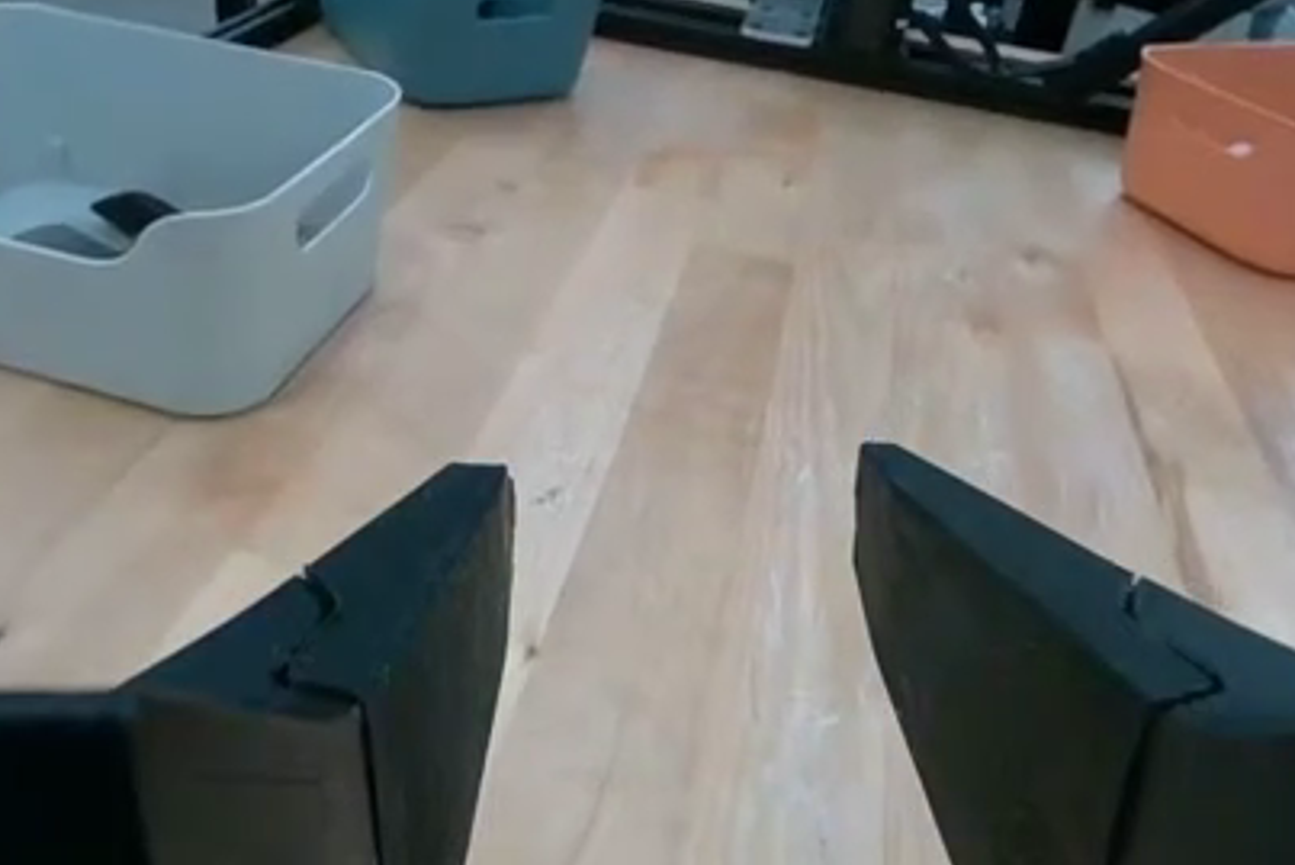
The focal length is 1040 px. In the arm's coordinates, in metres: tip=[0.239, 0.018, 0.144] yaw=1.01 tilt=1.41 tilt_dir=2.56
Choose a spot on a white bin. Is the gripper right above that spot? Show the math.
White bin: at (94, 107)
Spot straight below the gripper: below the image
Offset right in the image ≈ -0.210 m
Offset up in the image ≈ 0.344 m
Image right, in the arm's axes = (cos(yaw), sin(yaw)) = (cos(1.01), sin(1.01)) = (0.532, 0.847)
Image up, in the arm's axes = (-sin(yaw), cos(yaw)) = (-0.847, 0.532)
Move = offset right × image right + offset up × image up = -0.210 × (0.532, 0.847) + 0.344 × (-0.847, 0.532) = (-0.403, 0.005) m
Target = tip + move = (0.239, 0.018) + (-0.403, 0.005) = (-0.164, 0.023) m
Distance to move = √((-0.403)² + 0.005²) = 0.403 m
Lined up (within 0.02 m)? 0.403 ≥ 0.02, so no
